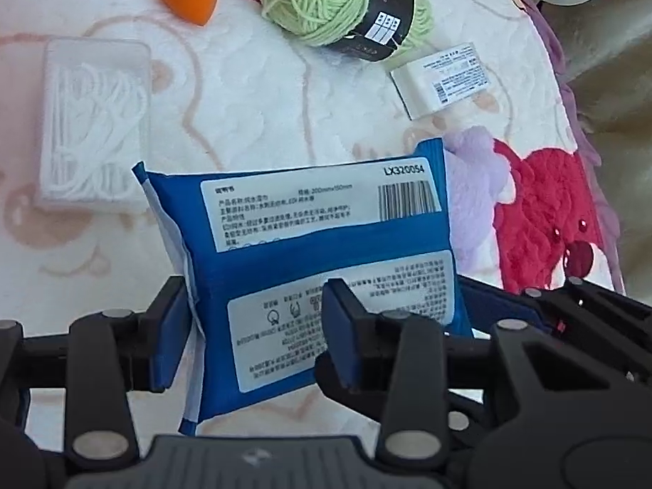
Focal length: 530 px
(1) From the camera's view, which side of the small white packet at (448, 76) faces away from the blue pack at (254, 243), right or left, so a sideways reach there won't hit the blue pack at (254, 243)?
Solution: Right.
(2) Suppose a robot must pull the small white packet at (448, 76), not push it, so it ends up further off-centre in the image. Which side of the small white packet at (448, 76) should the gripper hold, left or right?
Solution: Right.
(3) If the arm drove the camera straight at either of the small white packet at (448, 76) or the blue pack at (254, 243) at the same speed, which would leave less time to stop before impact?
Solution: The blue pack.
